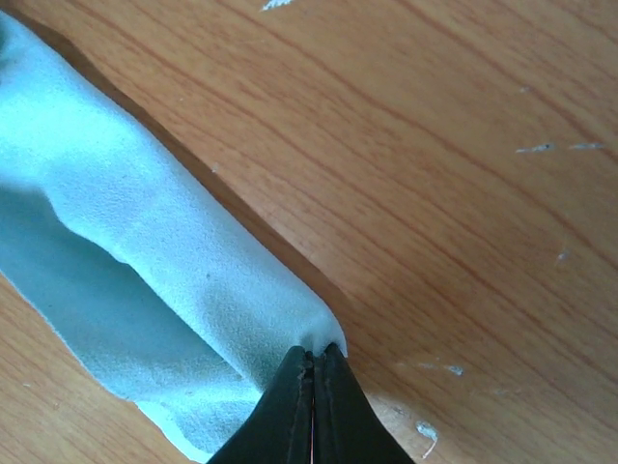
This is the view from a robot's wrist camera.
> Which of these two is further from the camera: the folded cloth @ (145, 242), the surface at (584, 203)?
the folded cloth @ (145, 242)
> what's the real distance the folded cloth @ (145, 242) to the surface at (564, 109)
0.103 m
> How far into the scene is the surface at (101, 31), counting from the camera?
0.094 m
> camera to the surface at (508, 157) distance pls
0.078 m
> What distance separates the surface at (425, 54) from the camera?
0.078 m
> Depth of the surface at (573, 184) from the viewer?
0.076 m
> The surface at (584, 203) from the surface at (425, 54), distance?
0.045 m
